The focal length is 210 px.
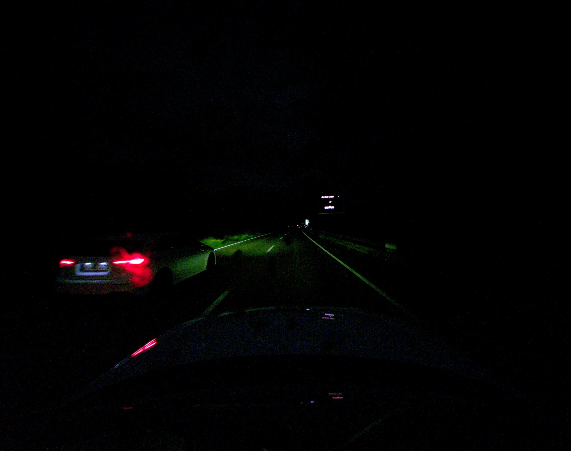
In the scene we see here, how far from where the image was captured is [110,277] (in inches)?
129

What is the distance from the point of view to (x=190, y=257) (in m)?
5.72

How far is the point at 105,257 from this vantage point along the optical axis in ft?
11.1

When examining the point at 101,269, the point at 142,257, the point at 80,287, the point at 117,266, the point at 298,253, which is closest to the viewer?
the point at 80,287

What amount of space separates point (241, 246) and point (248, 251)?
10.0 ft

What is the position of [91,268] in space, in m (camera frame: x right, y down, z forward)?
(-2.92, 0.64, 3.15)

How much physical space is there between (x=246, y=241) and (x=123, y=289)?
1743cm

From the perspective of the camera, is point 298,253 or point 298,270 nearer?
point 298,270

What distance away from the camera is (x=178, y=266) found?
513 cm

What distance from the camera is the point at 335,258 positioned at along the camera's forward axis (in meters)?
9.66

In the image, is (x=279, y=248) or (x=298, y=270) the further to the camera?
(x=279, y=248)

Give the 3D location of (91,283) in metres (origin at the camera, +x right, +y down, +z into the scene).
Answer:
(-2.83, 0.84, 3.06)

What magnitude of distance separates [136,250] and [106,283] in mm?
706

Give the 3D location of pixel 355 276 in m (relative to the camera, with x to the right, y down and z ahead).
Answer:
(1.94, 1.53, 6.35)

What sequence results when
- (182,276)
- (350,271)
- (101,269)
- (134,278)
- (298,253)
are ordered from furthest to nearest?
(298,253), (350,271), (182,276), (134,278), (101,269)

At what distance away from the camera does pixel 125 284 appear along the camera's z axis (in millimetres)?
3482

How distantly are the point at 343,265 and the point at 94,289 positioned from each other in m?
7.03

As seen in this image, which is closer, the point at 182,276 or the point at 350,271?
the point at 182,276

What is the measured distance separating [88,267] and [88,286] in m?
0.29

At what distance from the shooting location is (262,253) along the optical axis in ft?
40.0

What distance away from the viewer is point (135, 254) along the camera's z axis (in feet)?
12.8

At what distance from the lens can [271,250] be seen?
13110 mm

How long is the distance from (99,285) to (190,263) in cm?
265
